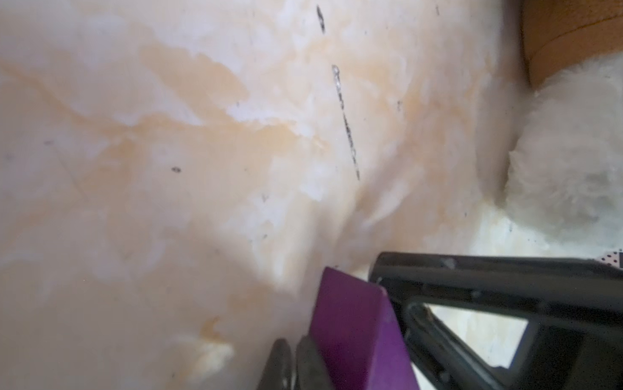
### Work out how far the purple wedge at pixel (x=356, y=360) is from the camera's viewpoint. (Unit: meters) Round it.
0.09 m or so.

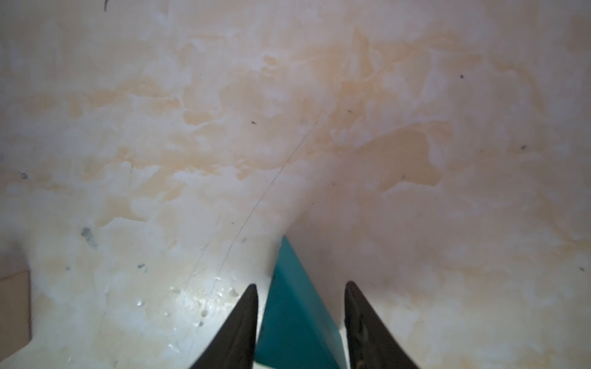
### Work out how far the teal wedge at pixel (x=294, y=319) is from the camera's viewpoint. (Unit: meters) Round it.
0.08 m or so.

